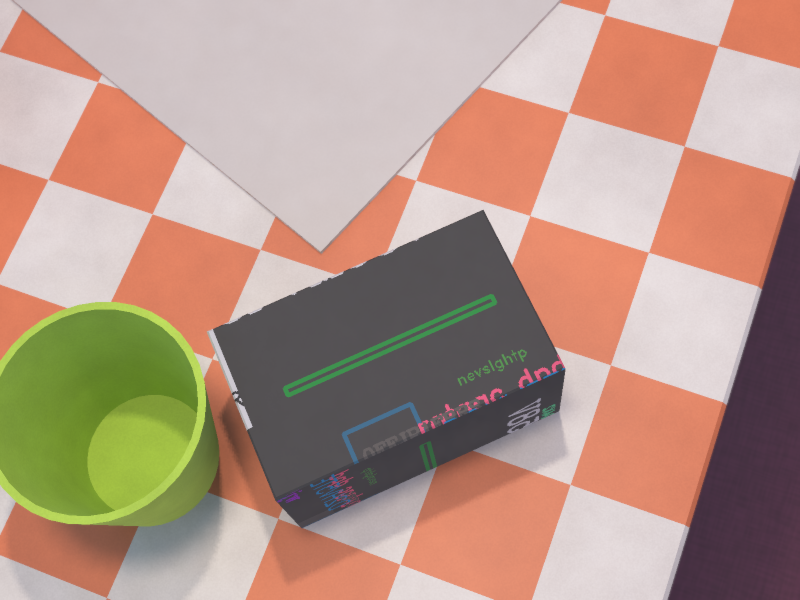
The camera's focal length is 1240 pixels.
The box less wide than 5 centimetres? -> No
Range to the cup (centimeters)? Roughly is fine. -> 54 centimetres
